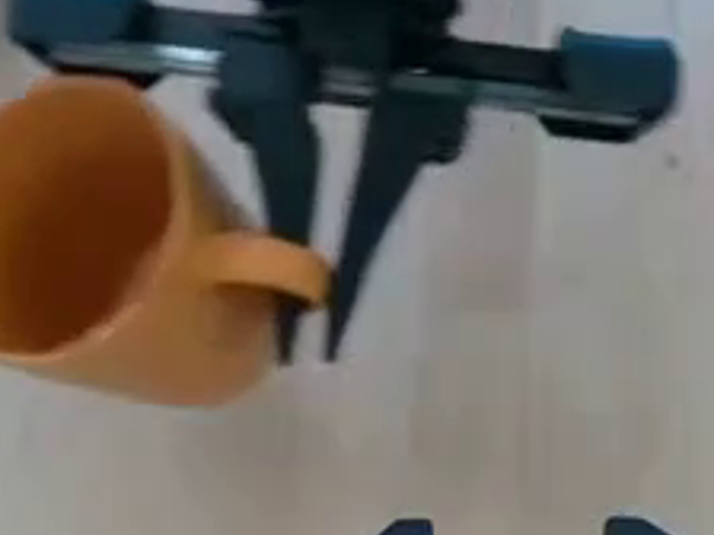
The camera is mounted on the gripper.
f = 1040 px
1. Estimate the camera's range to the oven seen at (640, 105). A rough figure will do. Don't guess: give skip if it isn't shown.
skip
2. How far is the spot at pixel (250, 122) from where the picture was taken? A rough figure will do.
0.30m
